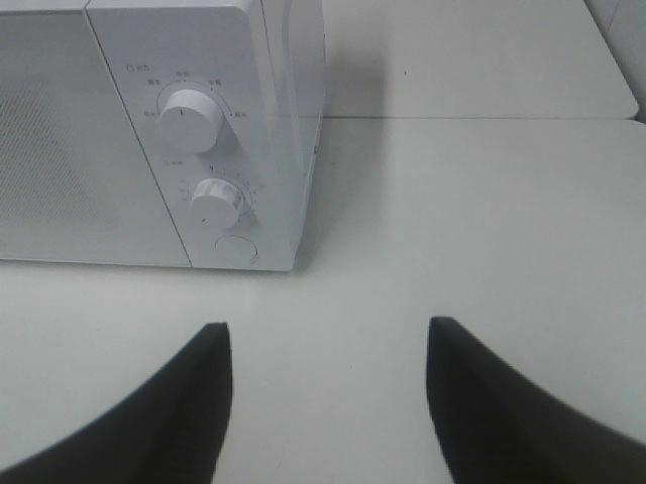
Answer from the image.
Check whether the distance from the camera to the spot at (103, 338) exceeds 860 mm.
Nope.
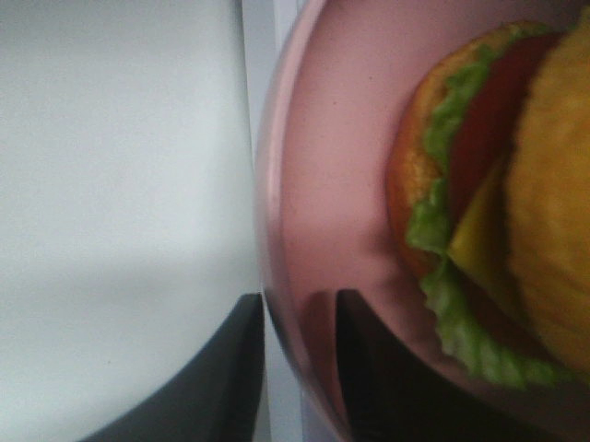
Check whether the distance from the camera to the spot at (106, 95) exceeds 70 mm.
Yep.
